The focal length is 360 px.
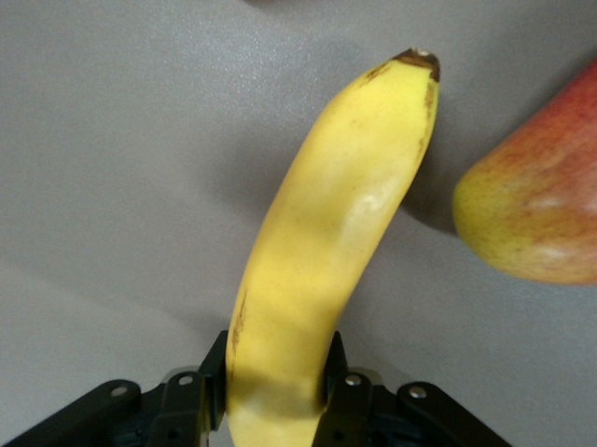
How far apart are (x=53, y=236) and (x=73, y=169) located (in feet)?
0.115

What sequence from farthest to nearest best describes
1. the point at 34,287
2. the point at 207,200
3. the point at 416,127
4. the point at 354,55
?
the point at 34,287
the point at 207,200
the point at 354,55
the point at 416,127

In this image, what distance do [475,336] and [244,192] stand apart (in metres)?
0.121

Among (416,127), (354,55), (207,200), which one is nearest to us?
(416,127)

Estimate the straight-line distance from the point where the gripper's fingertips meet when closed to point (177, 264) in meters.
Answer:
0.066

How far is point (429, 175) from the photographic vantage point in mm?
144

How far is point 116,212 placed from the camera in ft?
0.542

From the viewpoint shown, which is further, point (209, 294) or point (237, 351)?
point (209, 294)

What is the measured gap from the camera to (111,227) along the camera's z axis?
16.7 cm

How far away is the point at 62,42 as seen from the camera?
0.489 feet

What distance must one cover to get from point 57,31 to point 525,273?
200 millimetres

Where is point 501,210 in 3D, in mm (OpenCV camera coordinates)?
(61, -5, 109)

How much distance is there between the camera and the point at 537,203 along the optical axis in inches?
4.08

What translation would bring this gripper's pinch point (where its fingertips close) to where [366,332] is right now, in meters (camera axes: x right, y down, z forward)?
(0.040, -0.014, 0.002)

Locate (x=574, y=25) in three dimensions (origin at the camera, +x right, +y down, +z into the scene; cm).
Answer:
(9.6, -7.1, 12.6)

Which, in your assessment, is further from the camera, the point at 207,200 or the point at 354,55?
the point at 207,200

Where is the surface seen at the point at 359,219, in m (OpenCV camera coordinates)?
(0.016, -0.002, 0.101)

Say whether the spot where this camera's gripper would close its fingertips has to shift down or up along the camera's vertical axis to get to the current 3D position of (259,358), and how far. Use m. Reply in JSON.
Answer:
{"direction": "up", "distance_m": 0.021}

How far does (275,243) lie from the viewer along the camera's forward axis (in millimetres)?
108

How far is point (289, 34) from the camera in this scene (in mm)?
139

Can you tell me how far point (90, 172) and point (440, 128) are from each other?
152mm

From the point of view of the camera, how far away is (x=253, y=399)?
0.116 meters

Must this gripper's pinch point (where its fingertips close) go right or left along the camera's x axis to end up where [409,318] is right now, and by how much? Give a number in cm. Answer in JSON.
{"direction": "right", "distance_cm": 5.9}

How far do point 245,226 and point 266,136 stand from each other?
0.040m

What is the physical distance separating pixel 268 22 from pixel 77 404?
0.473 ft

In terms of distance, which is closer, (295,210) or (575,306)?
(295,210)

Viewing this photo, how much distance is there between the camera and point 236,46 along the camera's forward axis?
142mm
